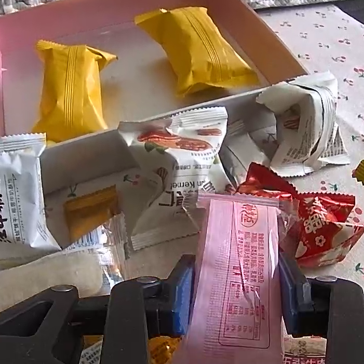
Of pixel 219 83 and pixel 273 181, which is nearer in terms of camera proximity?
pixel 273 181

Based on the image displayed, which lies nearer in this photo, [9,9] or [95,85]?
[95,85]

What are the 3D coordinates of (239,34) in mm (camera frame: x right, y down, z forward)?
(54, -146, 361)

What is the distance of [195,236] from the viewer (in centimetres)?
24.4

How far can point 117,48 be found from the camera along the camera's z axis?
363 mm

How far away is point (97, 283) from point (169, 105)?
0.17m

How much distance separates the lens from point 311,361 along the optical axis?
16.6 cm

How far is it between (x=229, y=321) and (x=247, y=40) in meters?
0.30

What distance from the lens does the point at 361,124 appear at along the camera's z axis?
1.020 feet

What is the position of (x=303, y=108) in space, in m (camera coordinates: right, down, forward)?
(0.082, -0.050, 0.251)

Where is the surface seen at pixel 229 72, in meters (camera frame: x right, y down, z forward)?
(0.038, -0.089, 0.306)

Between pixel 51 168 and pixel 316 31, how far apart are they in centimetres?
34.6

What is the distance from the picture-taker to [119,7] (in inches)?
14.70

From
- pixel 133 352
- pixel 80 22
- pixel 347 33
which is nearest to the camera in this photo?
pixel 133 352

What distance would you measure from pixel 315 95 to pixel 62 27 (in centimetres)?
26.6

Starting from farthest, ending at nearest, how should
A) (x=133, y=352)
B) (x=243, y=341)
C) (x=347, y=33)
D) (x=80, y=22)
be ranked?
(x=347, y=33) > (x=80, y=22) > (x=243, y=341) > (x=133, y=352)

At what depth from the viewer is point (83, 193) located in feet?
0.89

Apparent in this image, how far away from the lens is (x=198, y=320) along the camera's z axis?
118 mm

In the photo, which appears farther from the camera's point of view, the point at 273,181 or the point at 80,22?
the point at 80,22

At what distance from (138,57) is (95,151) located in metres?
0.14

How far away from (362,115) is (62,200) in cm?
26.4

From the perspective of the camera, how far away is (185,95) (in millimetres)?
322

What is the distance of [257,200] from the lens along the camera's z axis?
0.16 meters
